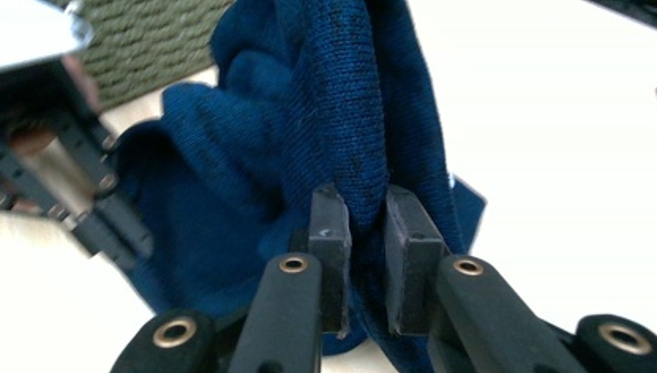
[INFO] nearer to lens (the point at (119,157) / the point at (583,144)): point at (119,157)
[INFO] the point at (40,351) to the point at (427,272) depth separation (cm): 11.4
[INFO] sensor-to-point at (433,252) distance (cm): 7.2
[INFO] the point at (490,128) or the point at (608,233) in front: point at (608,233)
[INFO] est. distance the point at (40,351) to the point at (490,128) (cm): 32.7
